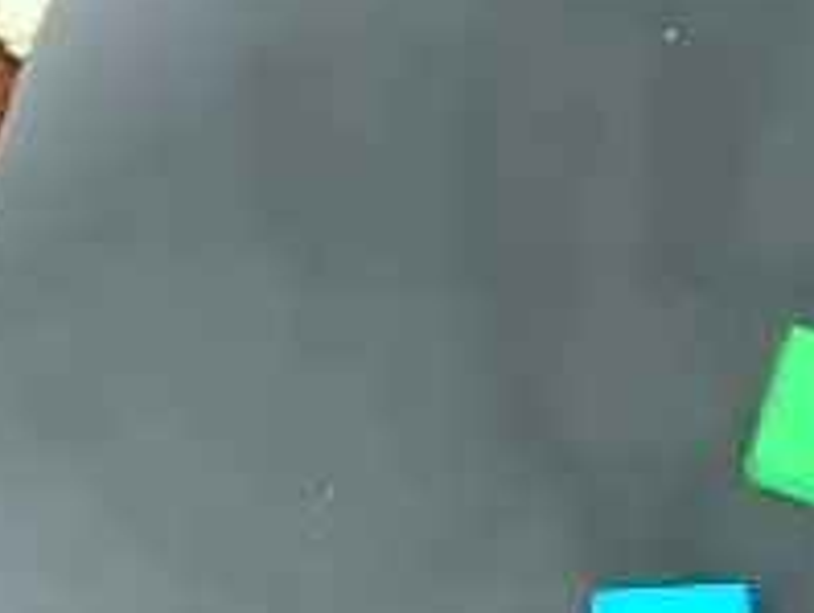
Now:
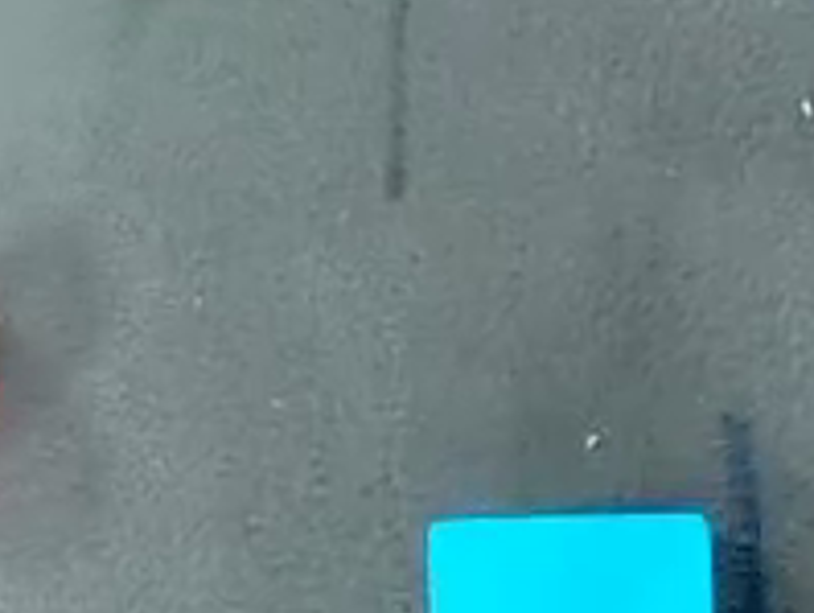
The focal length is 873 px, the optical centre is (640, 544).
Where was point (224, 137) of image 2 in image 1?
out of view
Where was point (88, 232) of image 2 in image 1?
out of view
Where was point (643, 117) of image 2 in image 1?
out of view
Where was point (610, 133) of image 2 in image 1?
out of view
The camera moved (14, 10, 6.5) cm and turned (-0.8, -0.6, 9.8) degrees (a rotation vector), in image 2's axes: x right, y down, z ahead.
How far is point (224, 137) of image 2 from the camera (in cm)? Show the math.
In image 1: out of view, so can't triangulate
Estimated depth ≈ 12.6 cm
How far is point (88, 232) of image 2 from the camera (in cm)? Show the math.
In image 1: out of view, so can't triangulate
Estimated depth ≈ 12.7 cm
